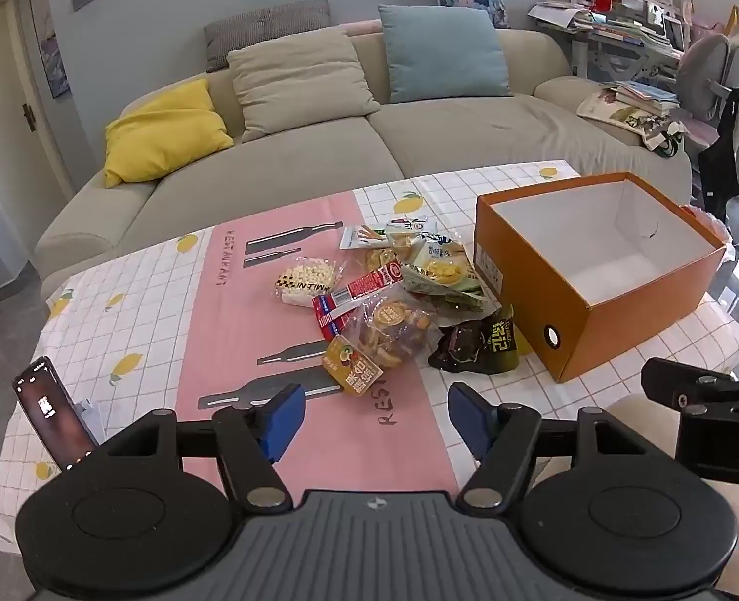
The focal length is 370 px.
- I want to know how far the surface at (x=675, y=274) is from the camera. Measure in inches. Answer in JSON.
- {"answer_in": 11.3}
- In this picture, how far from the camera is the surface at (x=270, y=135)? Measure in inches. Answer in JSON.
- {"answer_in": 38.9}
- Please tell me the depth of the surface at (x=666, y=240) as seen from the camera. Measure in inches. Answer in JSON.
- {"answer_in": 15.7}
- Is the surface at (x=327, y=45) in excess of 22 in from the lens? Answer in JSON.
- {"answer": true}
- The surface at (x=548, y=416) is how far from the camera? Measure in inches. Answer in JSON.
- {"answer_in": 13.0}
